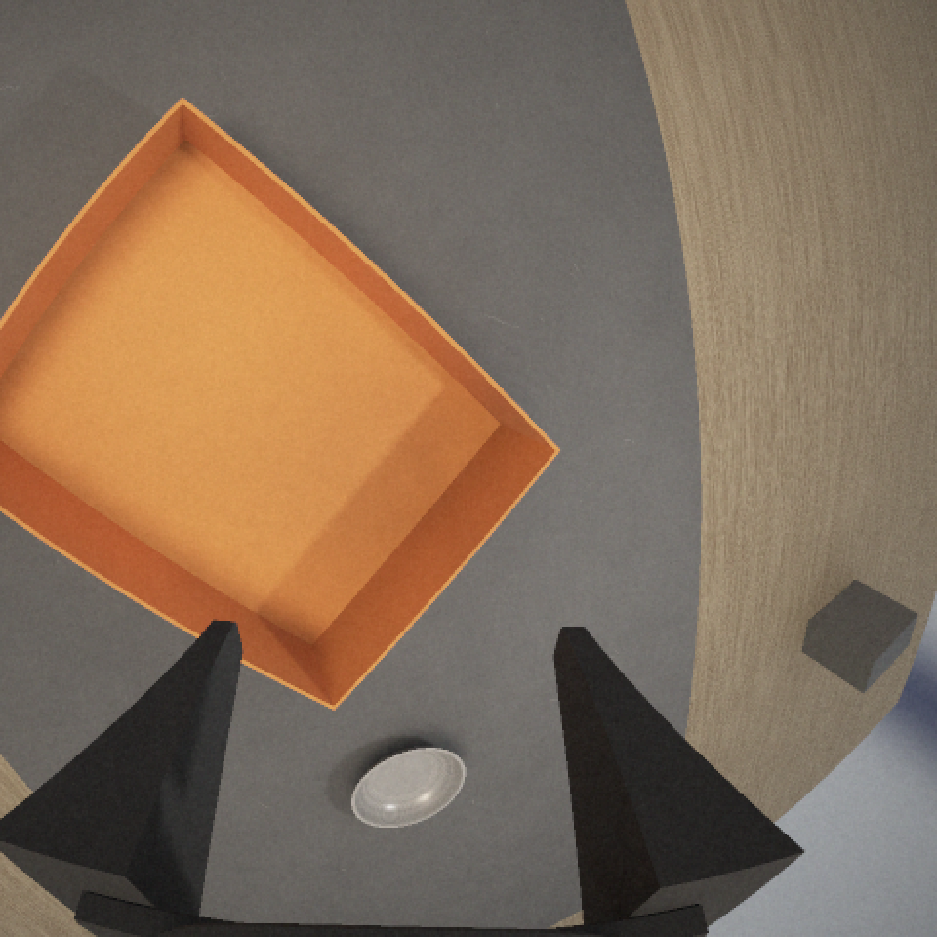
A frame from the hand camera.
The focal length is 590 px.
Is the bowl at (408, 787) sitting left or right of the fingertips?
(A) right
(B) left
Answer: (A)
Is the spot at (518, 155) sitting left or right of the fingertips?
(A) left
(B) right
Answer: (B)
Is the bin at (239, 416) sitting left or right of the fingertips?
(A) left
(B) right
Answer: (A)
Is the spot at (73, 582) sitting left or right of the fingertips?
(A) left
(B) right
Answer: (A)
